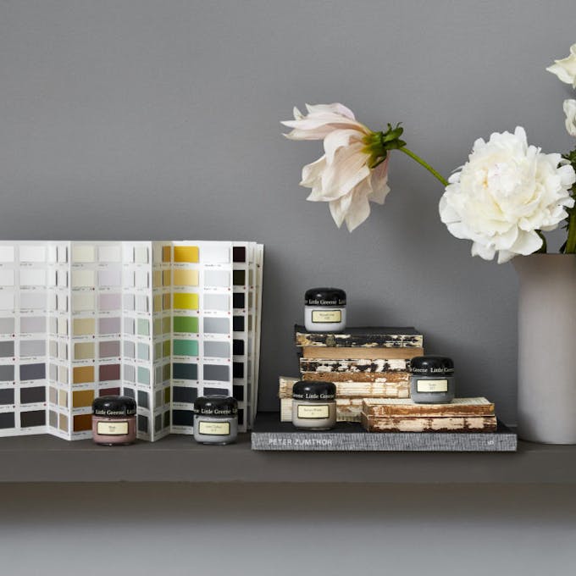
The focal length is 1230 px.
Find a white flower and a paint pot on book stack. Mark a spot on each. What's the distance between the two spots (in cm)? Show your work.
White flower: at (507, 196), depth: about 132.3 cm
Paint pot on book stack: at (314, 405), depth: about 139.2 cm
Difference in the image plane: about 30.9 cm
Depth difference = 139.2 - 132.3 = 6.9 cm
Total distance = sqrt(difference in the image plane^2 + depth difference^2) = sqrt(30.9^2 + 6.9^2) = 31.7 cm
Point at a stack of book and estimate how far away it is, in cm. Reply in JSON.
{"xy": [355, 366], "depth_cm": 145.5}
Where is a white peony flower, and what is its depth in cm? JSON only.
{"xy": [341, 163], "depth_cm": 143.8}
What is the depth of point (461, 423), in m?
1.384
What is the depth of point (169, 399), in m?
1.487
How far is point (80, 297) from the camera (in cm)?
144.7
